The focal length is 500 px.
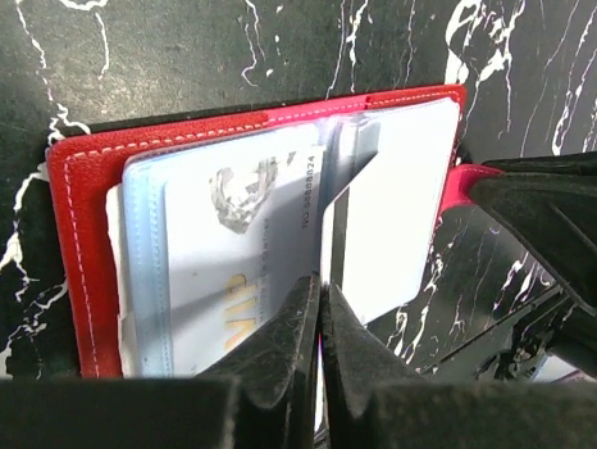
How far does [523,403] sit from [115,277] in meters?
0.116

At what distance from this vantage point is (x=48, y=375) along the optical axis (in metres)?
0.136

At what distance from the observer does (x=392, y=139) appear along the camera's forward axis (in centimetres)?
17.5

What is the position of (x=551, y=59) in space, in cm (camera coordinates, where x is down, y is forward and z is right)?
(-8.5, 25.2, 13.1)

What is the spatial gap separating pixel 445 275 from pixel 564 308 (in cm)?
26.1

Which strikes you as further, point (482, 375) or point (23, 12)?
point (482, 375)

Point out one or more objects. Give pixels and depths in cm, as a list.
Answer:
- printed card (226, 230): 14.1 cm
- white credit card (399, 204): 19.4 cm

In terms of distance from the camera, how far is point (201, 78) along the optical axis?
0.422ft

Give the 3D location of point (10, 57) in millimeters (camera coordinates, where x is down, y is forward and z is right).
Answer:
(-33, 100, -56)

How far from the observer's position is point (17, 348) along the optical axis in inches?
4.99

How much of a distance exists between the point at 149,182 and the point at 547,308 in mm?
429

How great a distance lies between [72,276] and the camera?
0.409 ft

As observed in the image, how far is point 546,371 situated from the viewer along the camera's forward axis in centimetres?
49.5

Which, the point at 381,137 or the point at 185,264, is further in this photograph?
the point at 381,137

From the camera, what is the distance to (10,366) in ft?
0.419

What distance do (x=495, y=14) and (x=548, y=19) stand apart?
51 millimetres

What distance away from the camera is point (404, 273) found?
217mm

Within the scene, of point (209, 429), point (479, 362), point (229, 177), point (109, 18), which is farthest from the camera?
point (479, 362)
